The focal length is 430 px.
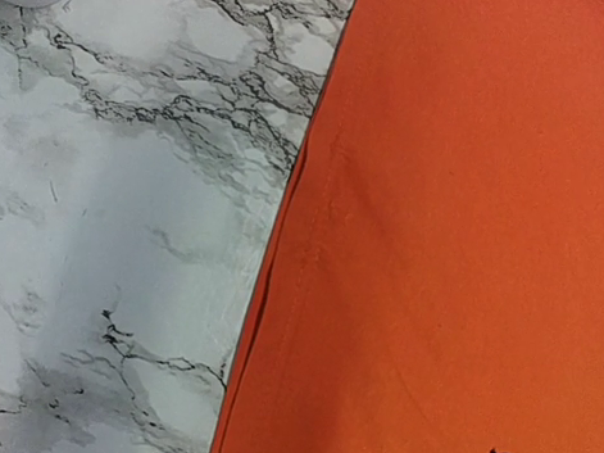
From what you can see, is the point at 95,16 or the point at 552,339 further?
the point at 552,339

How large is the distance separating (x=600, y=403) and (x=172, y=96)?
0.294 metres

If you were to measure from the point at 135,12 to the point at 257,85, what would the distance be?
0.231 feet

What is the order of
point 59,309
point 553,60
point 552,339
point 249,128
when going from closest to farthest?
point 59,309 < point 249,128 < point 552,339 < point 553,60

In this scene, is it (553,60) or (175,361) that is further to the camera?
(553,60)

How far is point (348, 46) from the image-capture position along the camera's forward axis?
197mm

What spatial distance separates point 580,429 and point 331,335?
174 mm

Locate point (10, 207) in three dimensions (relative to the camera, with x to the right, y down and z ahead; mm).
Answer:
(-124, -10, 156)

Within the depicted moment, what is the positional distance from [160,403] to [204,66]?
0.145m

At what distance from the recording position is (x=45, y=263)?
0.157 meters

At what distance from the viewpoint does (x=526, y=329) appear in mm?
200

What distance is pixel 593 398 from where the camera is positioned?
20.7 centimetres

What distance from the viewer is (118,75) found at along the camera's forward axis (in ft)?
0.567

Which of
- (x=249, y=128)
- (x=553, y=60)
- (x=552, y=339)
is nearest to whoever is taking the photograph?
(x=249, y=128)

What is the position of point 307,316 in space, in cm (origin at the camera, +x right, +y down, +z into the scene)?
(0.2, 3.7, 17.5)

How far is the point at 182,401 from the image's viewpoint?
16.3 centimetres

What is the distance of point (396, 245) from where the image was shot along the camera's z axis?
0.619 feet

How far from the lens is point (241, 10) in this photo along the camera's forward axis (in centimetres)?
18.9

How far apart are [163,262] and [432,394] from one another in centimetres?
13.4

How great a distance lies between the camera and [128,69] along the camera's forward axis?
0.571ft

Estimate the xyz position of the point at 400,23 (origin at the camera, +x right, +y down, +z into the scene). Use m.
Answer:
(0.050, -0.106, 0.205)

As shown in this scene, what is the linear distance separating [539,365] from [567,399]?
0.116ft
